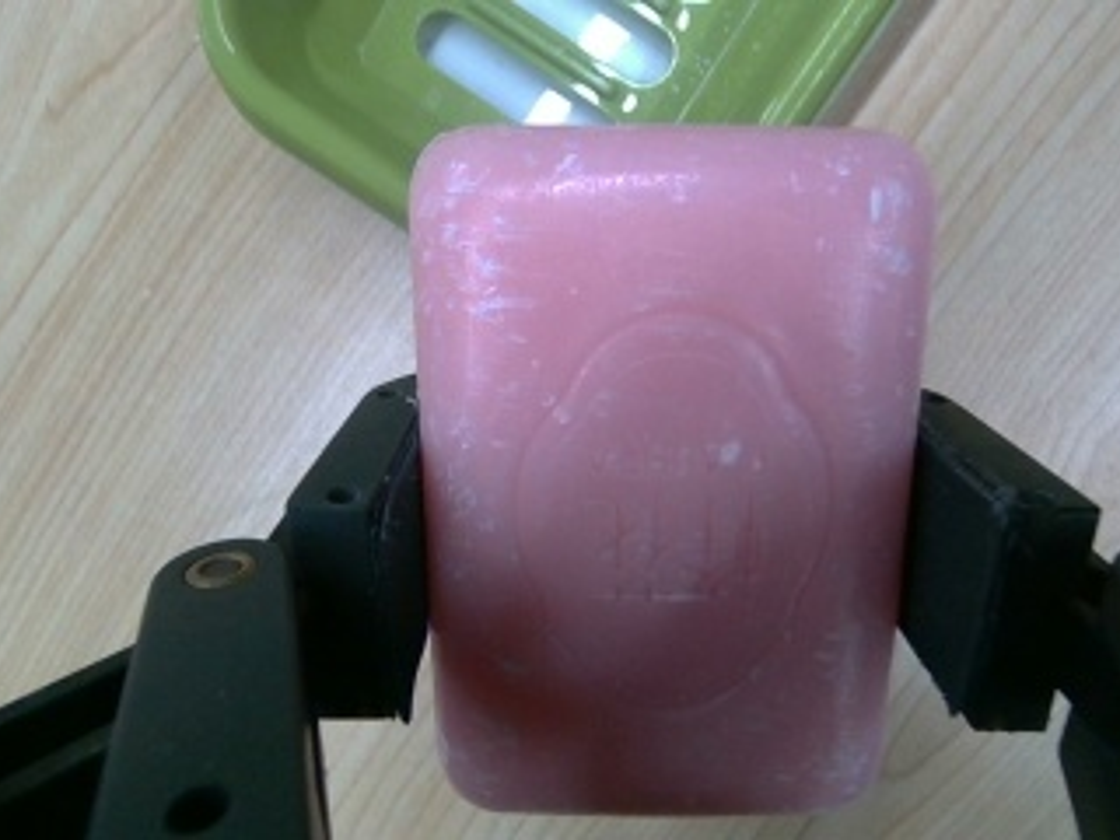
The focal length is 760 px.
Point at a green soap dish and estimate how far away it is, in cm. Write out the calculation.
Position in the image: (348, 75)
Edges: (243, 112), (848, 112)
Size in pixels = 848 - 243 = 605 px
True size ≈ 10.7 cm
Distance from the camera = focal length * true size / size in pixels = 760 * 10.7 / 605 = 13.4 cm
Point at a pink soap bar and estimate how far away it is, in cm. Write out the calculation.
Position in the image: (670, 271)
Edges: (425, 468), (908, 468)
Size in pixels = 908 - 425 = 483 px
True size ≈ 4.4 cm
Distance from the camera = focal length * true size / size in pixels = 760 * 4.4 / 483 = 6.9 cm
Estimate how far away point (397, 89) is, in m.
0.138
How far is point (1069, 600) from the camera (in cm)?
6.3
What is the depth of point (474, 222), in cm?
6.4
